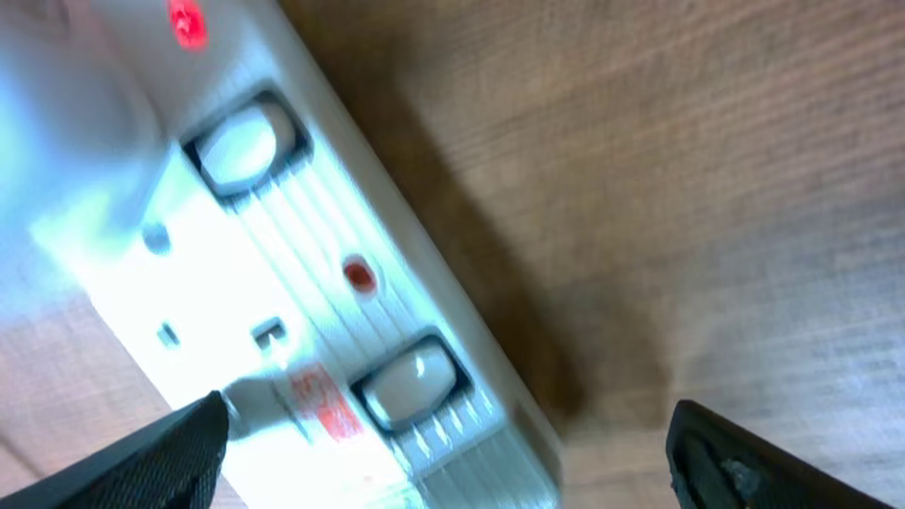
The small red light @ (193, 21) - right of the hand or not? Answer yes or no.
no
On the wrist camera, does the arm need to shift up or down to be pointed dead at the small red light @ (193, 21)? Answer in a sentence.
Going by the hand-eye camera, the hand must shift toward the small red light @ (193, 21) up.
